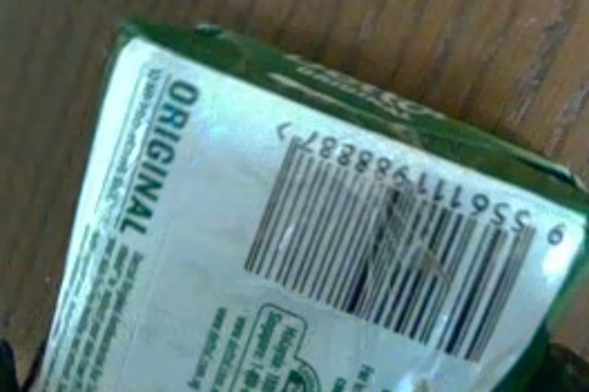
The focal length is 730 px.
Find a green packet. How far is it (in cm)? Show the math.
Pixel: (333, 250)
Opposite edges: (67, 272), (518, 388)
Size in the image = sqrt((518 - 67)^2 + (388 - 272)^2) = 466 px
Actual size: about 4.9 cm
Depth = focal length * actual size / size in the image = 730 * 4.9 / 466 = 7.7 cm
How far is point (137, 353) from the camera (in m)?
0.076
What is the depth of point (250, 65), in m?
0.078
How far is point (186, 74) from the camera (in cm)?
7.1
